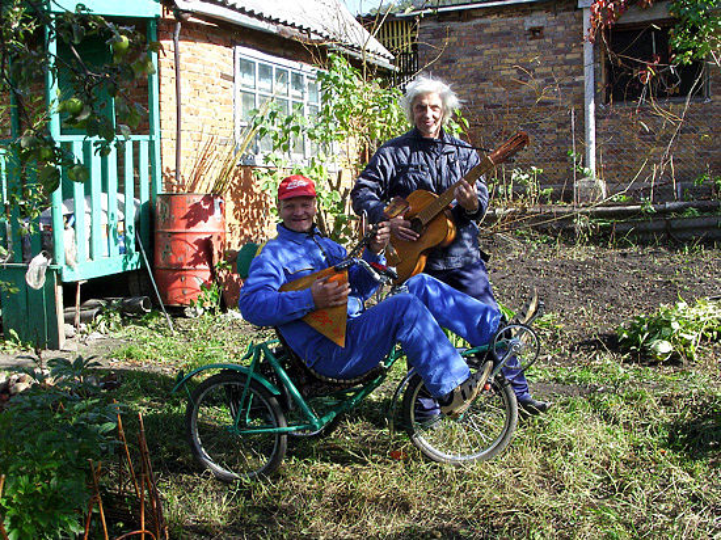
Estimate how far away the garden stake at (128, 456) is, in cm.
259.0
